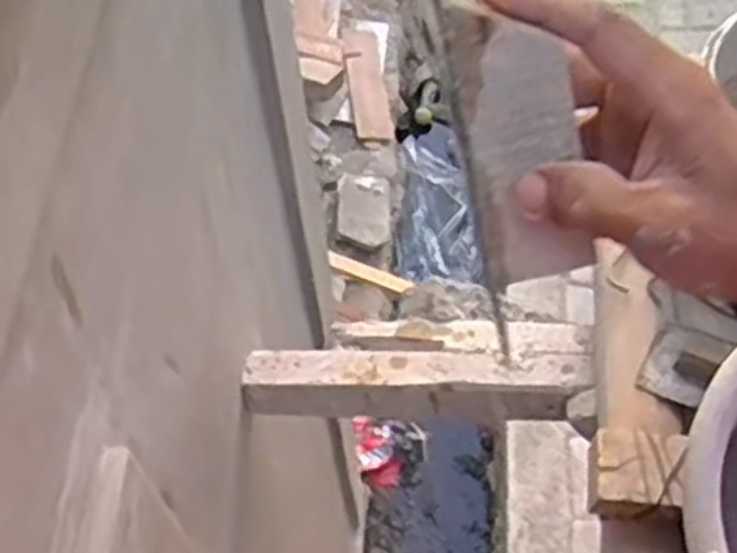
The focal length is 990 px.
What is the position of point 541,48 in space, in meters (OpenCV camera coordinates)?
(0.059, -0.078, 0.338)

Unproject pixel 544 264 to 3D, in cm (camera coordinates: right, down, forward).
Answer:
(6.6, -0.5, 37.0)

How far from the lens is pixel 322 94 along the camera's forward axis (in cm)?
220.0

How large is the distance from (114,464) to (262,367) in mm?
363

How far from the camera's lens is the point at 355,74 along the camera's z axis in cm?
254.1

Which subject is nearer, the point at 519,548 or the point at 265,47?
the point at 265,47

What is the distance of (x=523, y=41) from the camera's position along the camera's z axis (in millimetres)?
336

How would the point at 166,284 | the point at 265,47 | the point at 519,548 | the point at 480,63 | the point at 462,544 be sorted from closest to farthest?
the point at 480,63 → the point at 166,284 → the point at 265,47 → the point at 519,548 → the point at 462,544

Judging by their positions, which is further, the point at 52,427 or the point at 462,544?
the point at 462,544

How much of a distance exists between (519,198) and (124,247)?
25.8 centimetres

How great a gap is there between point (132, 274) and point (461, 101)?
0.897ft

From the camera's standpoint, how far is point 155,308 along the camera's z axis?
61.0 cm

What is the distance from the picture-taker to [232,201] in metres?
0.792

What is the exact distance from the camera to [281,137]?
0.946 meters

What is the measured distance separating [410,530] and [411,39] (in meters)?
1.364

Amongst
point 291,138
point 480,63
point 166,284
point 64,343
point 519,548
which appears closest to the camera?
point 480,63

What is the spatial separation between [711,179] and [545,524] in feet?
6.112

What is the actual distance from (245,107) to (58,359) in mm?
414

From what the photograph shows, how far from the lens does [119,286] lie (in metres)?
0.530

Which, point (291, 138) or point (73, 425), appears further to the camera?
point (291, 138)

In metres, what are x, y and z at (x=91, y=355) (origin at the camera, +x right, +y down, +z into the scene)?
(-0.138, 0.039, 0.491)

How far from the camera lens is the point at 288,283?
103.9 cm

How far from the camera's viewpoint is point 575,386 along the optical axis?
2.736ft
